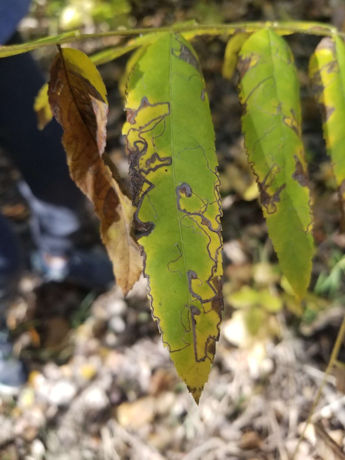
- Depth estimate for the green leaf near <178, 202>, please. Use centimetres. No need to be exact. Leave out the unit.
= 11
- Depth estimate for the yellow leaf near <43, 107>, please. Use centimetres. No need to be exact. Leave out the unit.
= 15
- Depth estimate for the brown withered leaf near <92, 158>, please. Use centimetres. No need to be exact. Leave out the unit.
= 12
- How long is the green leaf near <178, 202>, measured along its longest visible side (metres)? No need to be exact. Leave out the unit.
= 0.09
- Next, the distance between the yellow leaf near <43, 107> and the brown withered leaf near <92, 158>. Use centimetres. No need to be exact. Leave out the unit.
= 5
